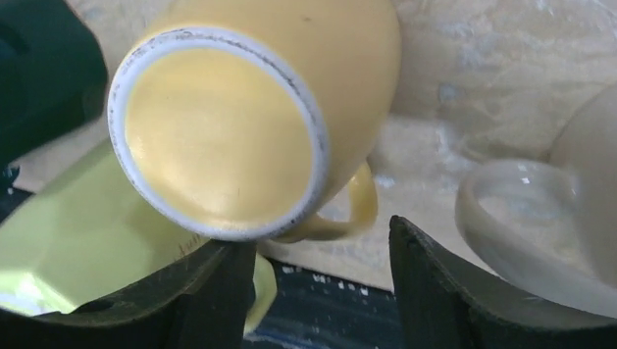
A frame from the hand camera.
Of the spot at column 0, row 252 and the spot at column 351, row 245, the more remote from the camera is the spot at column 351, row 245.
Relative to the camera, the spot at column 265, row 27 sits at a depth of 0.091 meters.
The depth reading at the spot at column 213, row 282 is 0.094 meters.
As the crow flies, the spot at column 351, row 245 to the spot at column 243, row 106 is 0.160 meters.
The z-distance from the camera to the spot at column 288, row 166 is 0.097 meters.
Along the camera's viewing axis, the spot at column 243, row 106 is 0.093 meters out.
